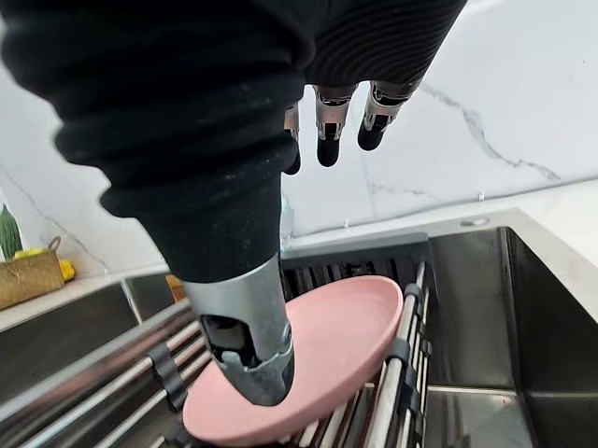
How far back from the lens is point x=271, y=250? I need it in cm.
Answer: Around 7.0 cm
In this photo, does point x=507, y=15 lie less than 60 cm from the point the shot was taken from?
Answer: Yes
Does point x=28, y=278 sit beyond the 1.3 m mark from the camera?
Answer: No
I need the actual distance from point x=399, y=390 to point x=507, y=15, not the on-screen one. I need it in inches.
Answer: Around 18.5 in
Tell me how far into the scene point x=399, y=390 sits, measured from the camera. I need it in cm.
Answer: Around 12.7 cm
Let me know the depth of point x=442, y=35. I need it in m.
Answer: Around 0.084 m
